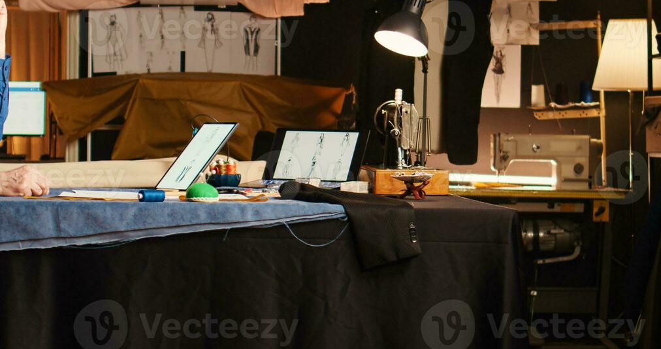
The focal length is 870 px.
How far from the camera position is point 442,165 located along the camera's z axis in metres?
5.55

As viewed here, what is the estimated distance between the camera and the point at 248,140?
4.83 m

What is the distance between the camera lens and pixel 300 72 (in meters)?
5.51

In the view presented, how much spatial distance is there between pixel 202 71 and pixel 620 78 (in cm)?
243

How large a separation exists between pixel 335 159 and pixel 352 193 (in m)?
0.60

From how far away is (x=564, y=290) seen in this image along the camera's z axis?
16.9 feet

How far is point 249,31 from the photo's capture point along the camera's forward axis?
542 centimetres

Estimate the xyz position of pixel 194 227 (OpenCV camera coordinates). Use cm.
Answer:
(-36, 14, 227)

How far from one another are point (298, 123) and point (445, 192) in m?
2.22

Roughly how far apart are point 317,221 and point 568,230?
9.74 ft

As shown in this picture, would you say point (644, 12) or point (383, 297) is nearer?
point (383, 297)

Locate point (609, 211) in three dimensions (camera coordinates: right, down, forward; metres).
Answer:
(1.62, 0.22, 5.20)

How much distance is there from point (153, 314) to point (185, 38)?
10.9 feet

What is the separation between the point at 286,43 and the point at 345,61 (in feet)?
1.29

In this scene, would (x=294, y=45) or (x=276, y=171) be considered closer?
(x=276, y=171)

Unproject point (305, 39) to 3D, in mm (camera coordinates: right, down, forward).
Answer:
(-161, -849, 5522)

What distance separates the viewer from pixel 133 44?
5.31 m

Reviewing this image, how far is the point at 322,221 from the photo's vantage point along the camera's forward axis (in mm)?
2312

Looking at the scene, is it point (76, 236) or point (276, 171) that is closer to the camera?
point (76, 236)

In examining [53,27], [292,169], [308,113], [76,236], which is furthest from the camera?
[53,27]

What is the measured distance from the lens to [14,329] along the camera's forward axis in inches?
87.5

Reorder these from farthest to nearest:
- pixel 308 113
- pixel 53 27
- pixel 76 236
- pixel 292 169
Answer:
pixel 53 27 → pixel 308 113 → pixel 292 169 → pixel 76 236

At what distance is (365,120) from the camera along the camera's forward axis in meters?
4.94
